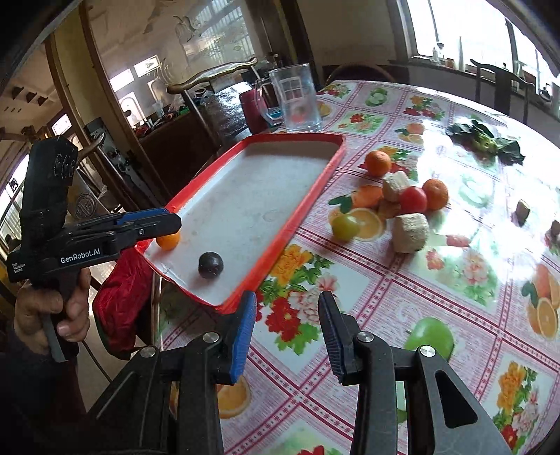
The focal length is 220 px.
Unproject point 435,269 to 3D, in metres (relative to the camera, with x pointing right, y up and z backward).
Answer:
(0.136, -0.026, -0.160)

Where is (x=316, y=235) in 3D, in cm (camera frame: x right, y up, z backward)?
(3.2, 0.5, -22.2)

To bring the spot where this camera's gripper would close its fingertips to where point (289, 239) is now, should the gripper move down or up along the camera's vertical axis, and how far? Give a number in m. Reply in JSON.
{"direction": "up", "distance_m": 0.038}

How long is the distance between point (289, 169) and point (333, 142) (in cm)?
8.8

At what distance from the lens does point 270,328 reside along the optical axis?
168 mm

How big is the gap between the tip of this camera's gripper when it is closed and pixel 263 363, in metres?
0.065

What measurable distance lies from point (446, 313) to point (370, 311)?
0.221 feet

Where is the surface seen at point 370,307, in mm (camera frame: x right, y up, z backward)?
(68, -53, -159)

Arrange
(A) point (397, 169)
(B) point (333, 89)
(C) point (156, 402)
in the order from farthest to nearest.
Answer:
(B) point (333, 89) → (A) point (397, 169) → (C) point (156, 402)

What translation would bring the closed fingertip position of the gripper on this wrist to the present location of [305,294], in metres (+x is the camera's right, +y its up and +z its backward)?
(0.016, -0.010, -0.052)

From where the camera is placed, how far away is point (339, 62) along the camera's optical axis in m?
1.336

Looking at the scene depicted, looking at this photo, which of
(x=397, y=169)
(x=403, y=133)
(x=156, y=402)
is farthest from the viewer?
(x=403, y=133)

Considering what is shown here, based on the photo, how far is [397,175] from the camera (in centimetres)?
21.4

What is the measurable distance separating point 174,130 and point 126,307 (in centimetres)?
98.6

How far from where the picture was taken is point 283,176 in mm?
311

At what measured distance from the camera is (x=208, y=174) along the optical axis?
13.63 inches

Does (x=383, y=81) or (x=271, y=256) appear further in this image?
(x=383, y=81)

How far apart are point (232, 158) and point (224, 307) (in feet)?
1.016

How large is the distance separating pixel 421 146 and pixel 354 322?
0.344 metres

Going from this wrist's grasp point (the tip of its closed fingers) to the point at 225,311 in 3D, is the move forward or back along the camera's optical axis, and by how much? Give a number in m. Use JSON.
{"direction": "forward", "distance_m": 0.030}

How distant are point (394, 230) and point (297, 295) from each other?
10.6 centimetres

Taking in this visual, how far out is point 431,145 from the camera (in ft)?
0.933

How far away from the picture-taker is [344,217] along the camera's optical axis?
200mm

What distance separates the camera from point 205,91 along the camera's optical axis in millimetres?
1014

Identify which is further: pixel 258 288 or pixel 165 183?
pixel 165 183

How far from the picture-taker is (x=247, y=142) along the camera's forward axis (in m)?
0.398

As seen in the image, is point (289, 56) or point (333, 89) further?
point (289, 56)
